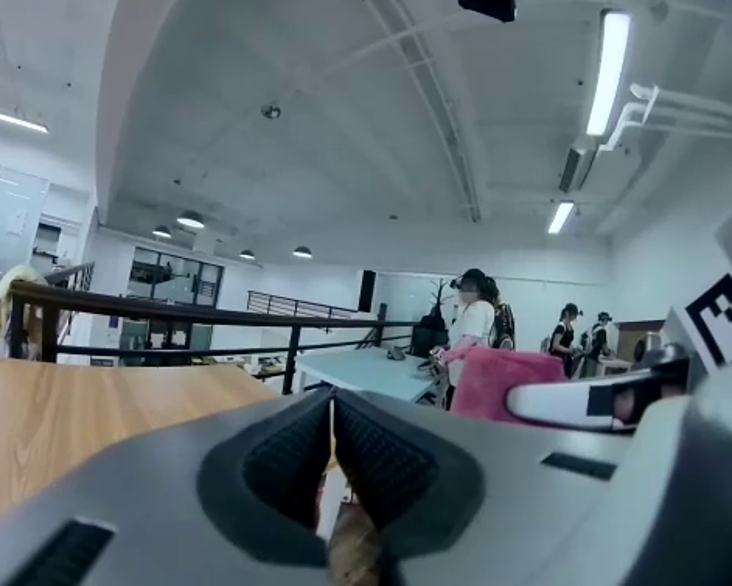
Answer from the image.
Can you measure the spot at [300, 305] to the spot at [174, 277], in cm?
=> About 392 cm.
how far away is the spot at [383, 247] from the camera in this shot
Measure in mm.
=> About 5656 mm.
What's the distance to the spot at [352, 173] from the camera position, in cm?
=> About 384 cm.
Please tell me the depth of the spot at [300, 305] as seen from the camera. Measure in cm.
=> About 669 cm.
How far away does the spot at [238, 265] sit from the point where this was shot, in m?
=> About 6.55 m.
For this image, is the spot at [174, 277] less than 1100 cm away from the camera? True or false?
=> True.
